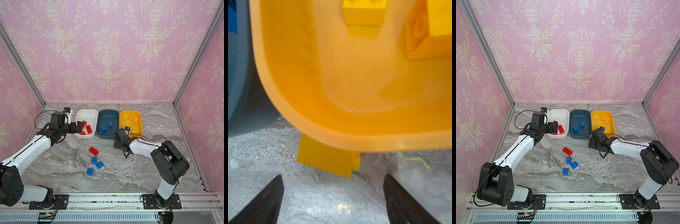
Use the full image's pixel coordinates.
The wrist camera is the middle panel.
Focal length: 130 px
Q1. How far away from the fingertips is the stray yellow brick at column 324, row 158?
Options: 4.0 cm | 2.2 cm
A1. 2.2 cm

